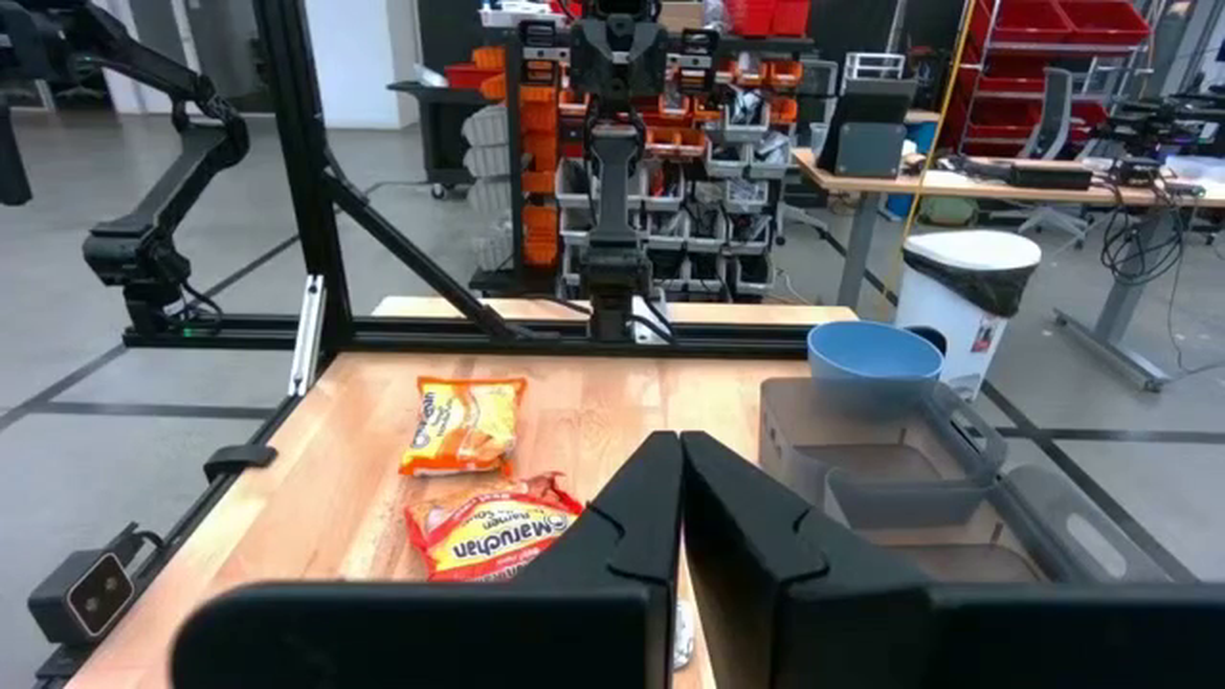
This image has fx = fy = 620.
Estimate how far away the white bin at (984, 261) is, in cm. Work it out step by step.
Real span ≈ 37.7 cm
Edges: (905, 276), (1005, 323)
Span in pixels = √((1005 - 905)² + (323 - 276)²) = 110 px
Depth = focal length × real span / span in pixels = 620 × 37.7 / 110 = 212.5 cm
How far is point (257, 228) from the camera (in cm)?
370.6
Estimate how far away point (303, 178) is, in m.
0.707
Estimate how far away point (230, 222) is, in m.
3.794
